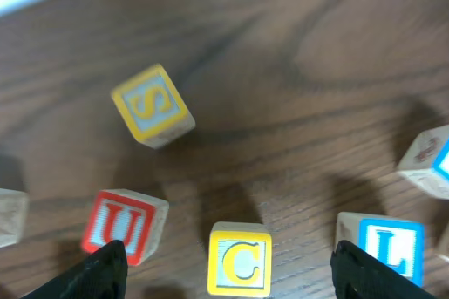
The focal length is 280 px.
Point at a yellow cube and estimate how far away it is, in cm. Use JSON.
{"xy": [239, 267], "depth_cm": 13.2}
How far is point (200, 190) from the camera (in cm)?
16.7
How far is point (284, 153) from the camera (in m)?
0.168
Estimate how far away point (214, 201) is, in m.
0.167
